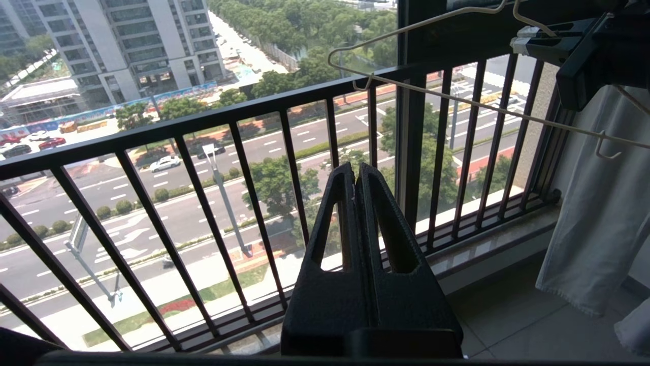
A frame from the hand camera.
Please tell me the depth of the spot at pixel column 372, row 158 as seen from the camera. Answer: 45.5 in.
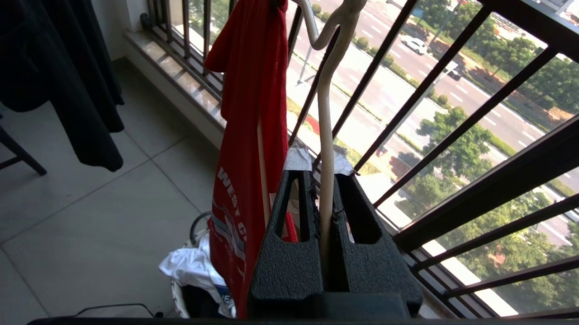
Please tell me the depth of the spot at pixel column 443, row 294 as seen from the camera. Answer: 40.6 in.
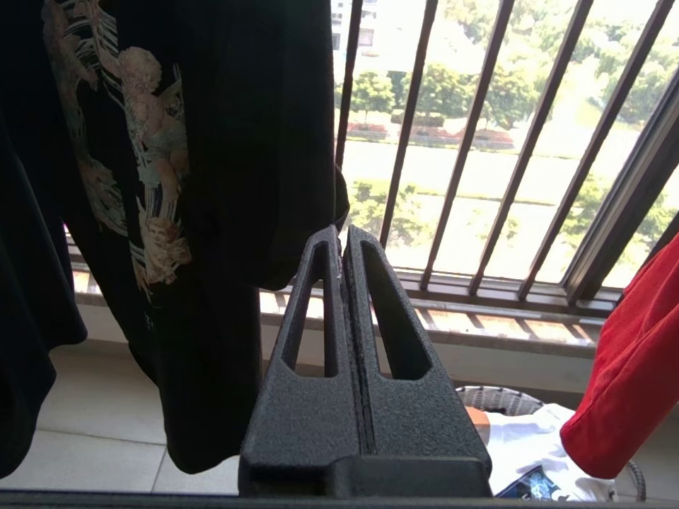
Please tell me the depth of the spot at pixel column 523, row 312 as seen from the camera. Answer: 51.2 in.
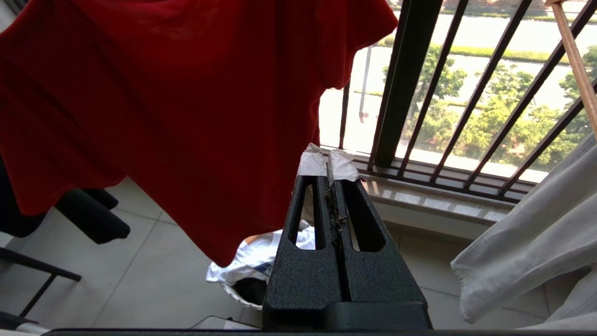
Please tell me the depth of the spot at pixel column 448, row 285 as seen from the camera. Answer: 50.1 in.
